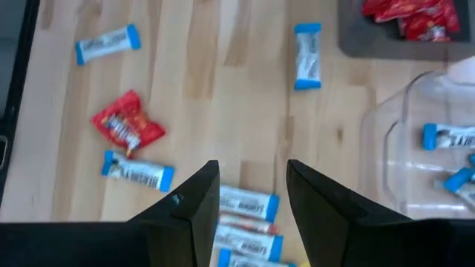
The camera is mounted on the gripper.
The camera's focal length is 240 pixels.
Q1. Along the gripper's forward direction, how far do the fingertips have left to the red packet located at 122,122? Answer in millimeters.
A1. 203 mm more.

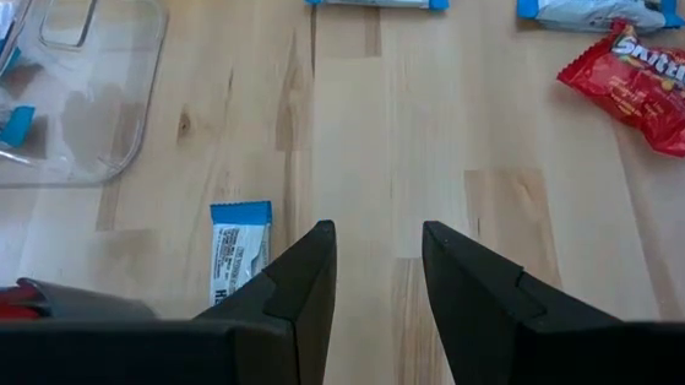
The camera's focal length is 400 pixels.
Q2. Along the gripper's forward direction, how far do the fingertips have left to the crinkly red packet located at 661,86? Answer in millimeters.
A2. 120 mm more.

